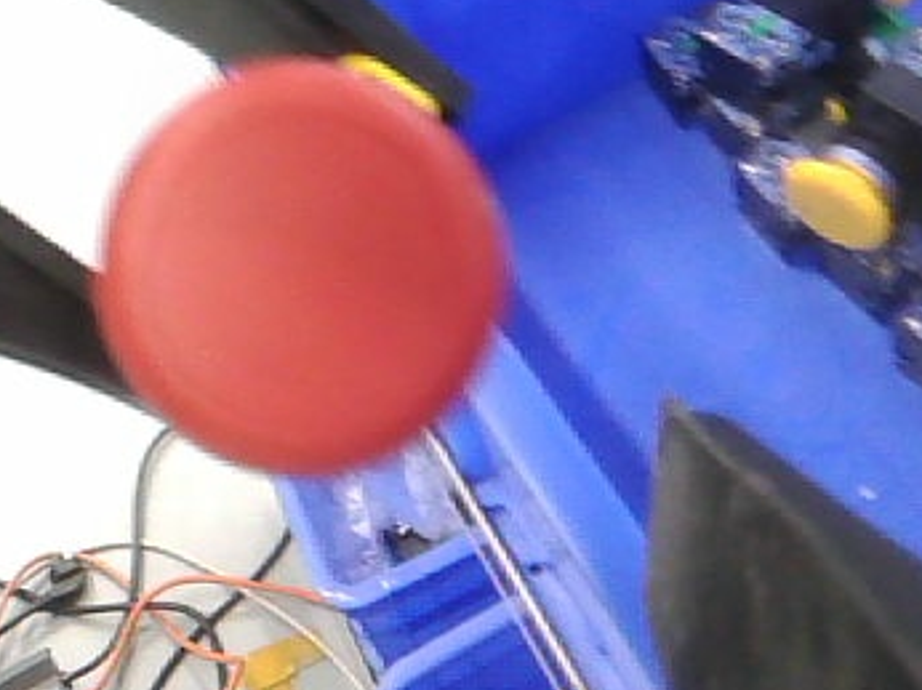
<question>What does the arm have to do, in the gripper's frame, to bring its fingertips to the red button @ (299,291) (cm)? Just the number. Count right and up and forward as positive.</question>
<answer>(-0.2, 1.8, 1.0)</answer>
